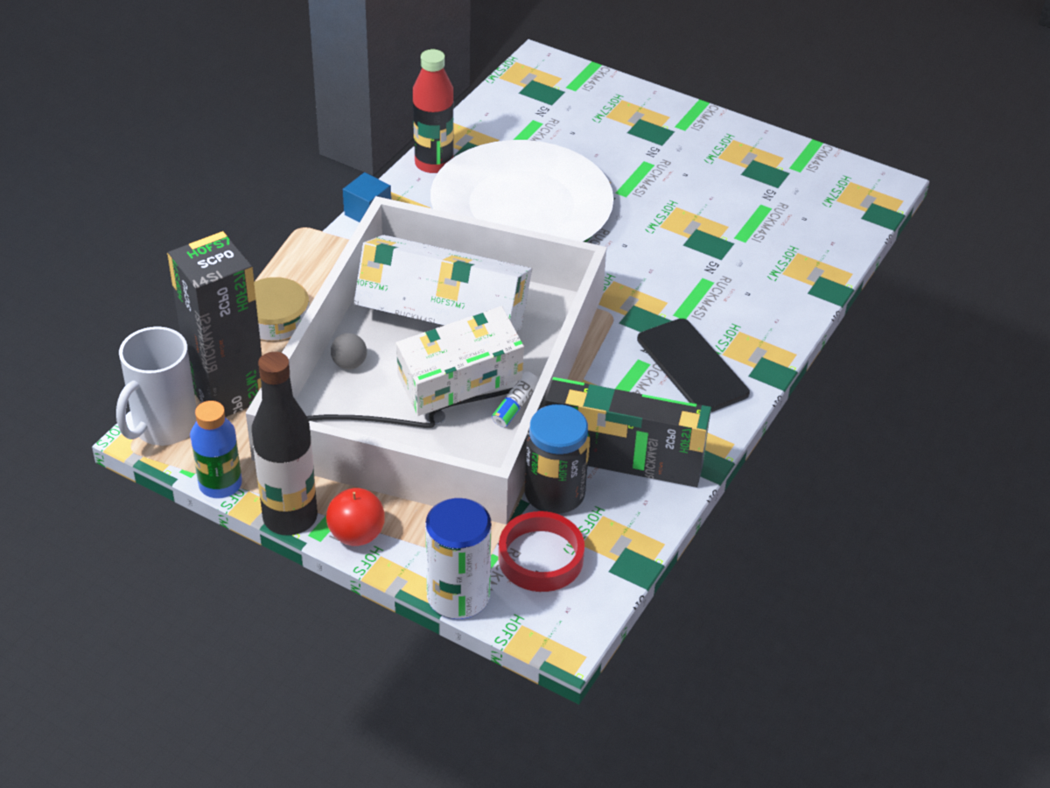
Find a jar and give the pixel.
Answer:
(556, 459)

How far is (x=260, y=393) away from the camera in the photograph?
1879 millimetres

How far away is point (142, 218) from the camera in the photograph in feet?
11.211

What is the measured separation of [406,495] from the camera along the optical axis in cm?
187.0

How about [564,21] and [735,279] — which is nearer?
[735,279]

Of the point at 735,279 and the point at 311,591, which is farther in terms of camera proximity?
the point at 311,591

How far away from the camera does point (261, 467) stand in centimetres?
176.9

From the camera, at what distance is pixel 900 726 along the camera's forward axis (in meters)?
2.609

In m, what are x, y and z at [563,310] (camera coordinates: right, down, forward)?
(0.048, -0.103, 2.096)

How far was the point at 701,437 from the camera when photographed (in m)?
1.841

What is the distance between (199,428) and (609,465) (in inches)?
17.83

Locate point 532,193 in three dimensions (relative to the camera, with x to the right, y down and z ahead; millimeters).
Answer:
(10, -265, 2256)

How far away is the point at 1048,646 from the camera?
2.724m

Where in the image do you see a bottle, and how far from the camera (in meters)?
(283, 452), 1.741 meters

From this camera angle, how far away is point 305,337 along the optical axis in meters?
1.958

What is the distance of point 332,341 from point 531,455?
0.355 meters

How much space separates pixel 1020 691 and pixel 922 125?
1.490 metres

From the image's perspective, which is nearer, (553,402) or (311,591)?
(553,402)

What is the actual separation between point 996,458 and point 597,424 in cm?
137.7
